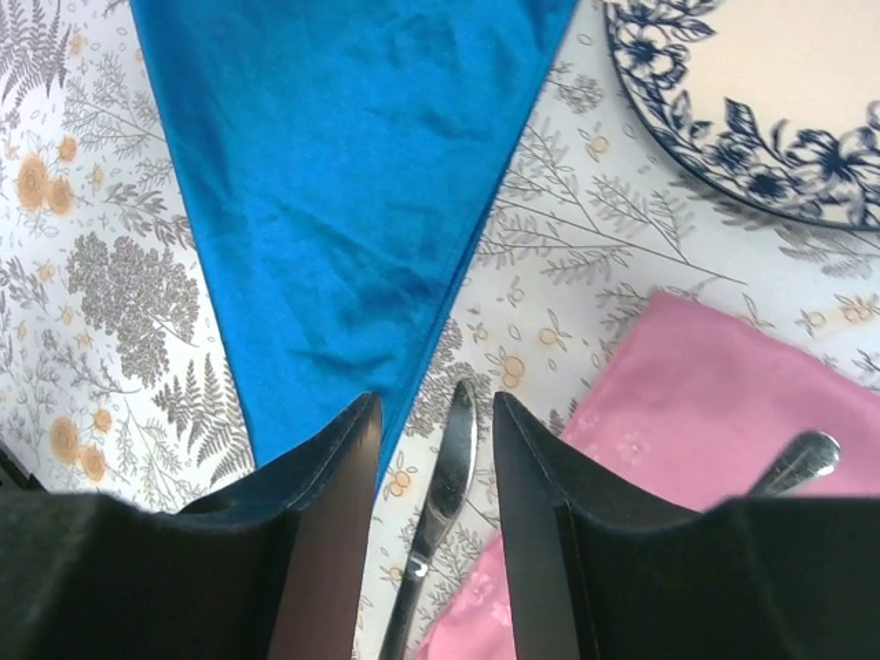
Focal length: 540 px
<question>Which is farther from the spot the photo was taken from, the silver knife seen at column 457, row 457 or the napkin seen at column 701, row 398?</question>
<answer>That would be the silver knife.</answer>
